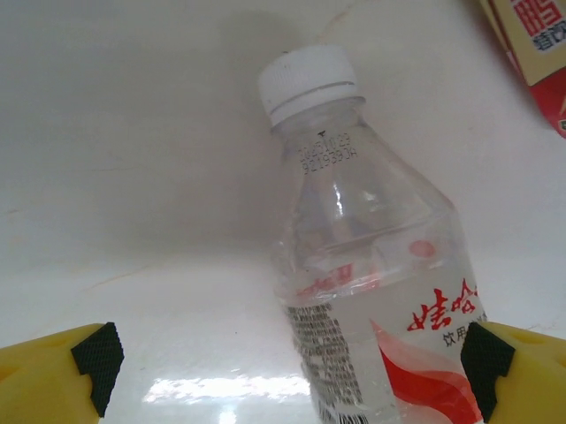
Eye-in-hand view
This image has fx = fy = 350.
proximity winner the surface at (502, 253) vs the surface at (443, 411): surface at (443, 411)
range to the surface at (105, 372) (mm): 88
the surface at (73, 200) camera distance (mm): 143
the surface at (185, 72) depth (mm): 145
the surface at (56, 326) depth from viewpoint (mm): 144
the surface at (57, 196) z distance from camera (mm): 143
